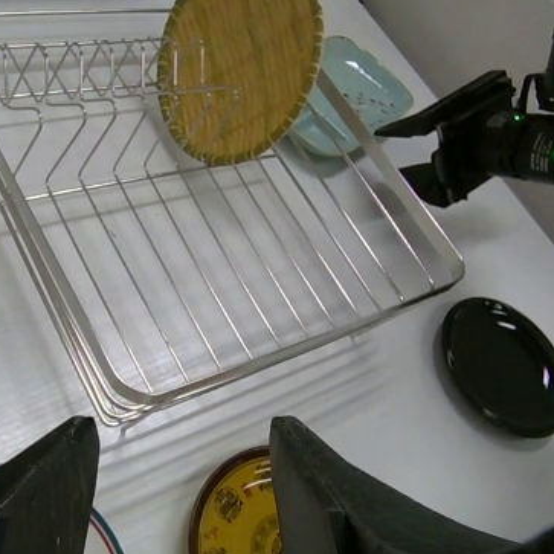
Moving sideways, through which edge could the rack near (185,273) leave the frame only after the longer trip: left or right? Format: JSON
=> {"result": "right"}
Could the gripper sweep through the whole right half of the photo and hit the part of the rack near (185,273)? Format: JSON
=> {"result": "no"}
